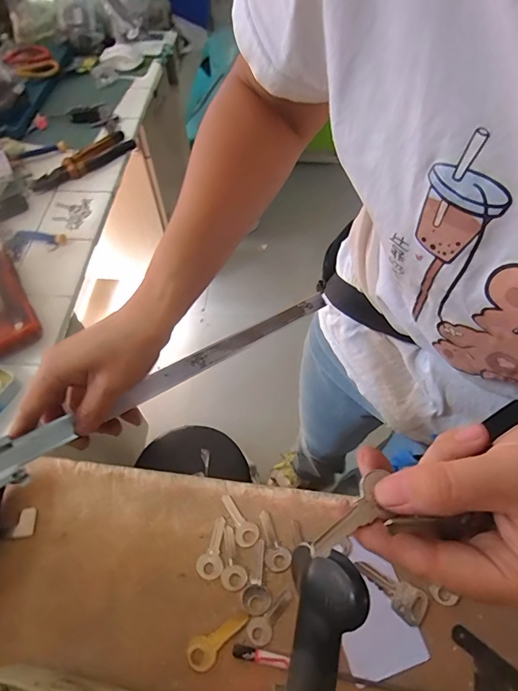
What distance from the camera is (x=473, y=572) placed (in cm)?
14.8

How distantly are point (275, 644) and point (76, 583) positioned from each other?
0.146 meters

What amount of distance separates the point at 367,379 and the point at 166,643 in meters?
0.291

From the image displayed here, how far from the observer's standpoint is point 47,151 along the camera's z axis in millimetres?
791

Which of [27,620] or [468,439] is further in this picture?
[27,620]

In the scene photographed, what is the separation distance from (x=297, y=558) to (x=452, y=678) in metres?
0.175

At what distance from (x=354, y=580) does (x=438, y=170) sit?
7.62 inches

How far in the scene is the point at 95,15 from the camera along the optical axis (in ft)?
3.192

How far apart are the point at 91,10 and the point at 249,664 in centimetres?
126.4

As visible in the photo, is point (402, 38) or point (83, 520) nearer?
point (402, 38)

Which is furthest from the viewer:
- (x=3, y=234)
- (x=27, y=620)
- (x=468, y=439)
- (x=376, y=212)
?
(x=3, y=234)

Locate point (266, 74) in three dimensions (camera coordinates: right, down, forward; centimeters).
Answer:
(0.5, -18.6, 28.4)

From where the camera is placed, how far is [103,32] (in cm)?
99.6

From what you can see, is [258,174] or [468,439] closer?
[468,439]

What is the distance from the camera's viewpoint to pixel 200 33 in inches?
49.31

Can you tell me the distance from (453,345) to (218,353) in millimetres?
191

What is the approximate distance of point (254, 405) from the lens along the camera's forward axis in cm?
113.6

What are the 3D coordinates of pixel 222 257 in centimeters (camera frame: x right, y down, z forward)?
(-2.9, -6.9, 32.4)

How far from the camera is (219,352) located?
0.371 meters

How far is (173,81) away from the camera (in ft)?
3.869

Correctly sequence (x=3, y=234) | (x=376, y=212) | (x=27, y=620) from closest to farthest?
(x=376, y=212) < (x=27, y=620) < (x=3, y=234)

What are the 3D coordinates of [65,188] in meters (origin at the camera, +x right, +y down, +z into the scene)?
(-0.351, -0.284, 0.749)

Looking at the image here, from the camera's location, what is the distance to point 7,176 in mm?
707
